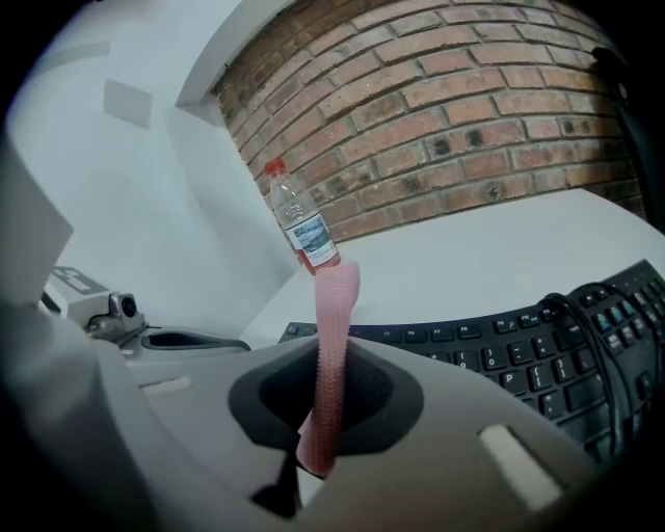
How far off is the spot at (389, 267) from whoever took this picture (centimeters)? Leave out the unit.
25.5
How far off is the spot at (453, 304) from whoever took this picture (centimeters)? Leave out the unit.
14.1
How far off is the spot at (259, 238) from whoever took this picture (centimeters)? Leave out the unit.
47.4
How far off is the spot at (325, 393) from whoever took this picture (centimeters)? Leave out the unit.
7.6
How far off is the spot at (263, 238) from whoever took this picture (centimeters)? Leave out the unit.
48.7
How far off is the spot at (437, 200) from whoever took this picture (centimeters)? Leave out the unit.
30.3
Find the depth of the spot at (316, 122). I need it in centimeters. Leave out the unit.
30.4
